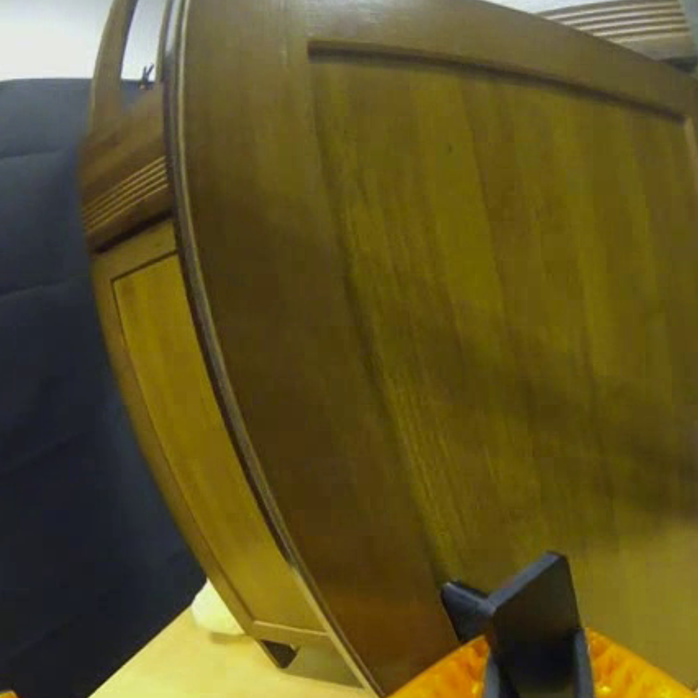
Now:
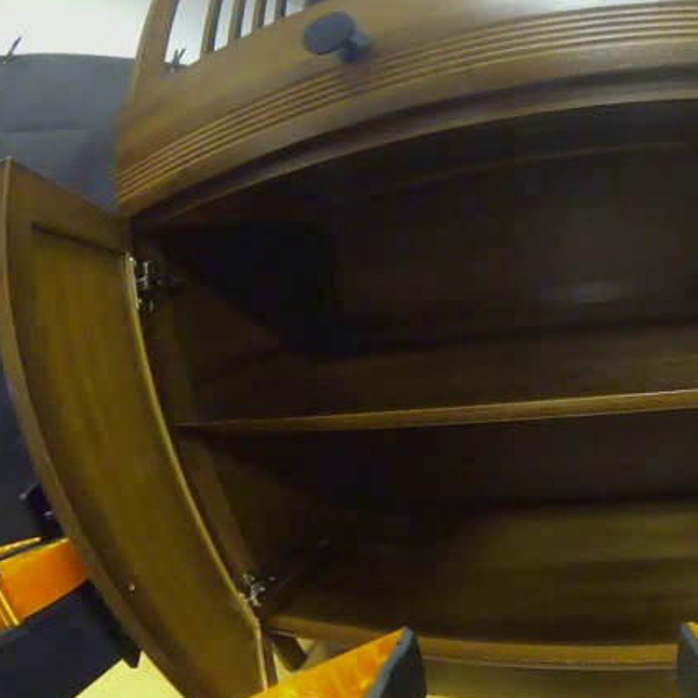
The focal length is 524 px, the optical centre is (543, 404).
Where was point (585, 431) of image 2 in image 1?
hidden
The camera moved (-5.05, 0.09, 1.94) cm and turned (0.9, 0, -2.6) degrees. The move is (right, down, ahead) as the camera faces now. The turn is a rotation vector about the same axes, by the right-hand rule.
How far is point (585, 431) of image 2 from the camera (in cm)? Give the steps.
Same point in image 1: hidden, so can't triangulate
Estimated depth ≈ 73.7 cm
